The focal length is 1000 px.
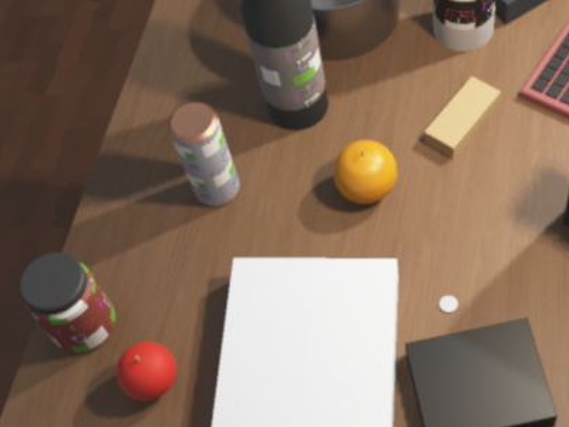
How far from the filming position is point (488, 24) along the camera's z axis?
3.975 ft

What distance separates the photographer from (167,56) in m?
1.296

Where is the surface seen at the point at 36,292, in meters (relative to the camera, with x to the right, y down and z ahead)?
(-0.245, 0.079, 1.015)

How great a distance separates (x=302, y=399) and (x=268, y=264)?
159 millimetres

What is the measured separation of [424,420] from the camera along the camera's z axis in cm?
96.6

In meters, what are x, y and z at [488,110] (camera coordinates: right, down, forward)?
(0.241, -0.123, 1.167)

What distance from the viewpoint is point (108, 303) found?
3.566 feet

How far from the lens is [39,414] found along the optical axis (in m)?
1.063

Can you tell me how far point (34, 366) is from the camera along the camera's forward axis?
1.093m

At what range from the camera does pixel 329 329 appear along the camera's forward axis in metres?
1.019

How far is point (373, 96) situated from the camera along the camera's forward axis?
3.997ft

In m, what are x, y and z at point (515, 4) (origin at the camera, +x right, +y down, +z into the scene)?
(0.287, -0.260, 1.225)

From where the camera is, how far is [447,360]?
39.17 inches
